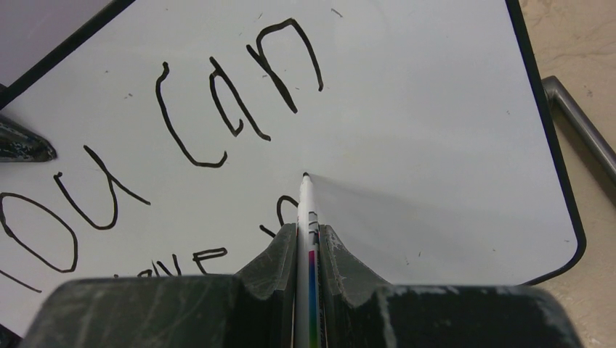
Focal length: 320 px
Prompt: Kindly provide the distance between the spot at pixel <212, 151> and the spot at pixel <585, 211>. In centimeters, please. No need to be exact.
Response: 29 centimeters

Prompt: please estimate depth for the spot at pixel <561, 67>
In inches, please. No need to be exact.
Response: 12 inches

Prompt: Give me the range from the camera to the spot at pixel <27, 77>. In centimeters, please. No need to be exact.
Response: 17 centimeters

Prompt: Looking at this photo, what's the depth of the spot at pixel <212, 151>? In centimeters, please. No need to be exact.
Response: 19 centimeters

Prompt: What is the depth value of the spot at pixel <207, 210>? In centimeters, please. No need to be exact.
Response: 20 centimeters

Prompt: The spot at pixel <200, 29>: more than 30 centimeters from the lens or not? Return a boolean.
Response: false

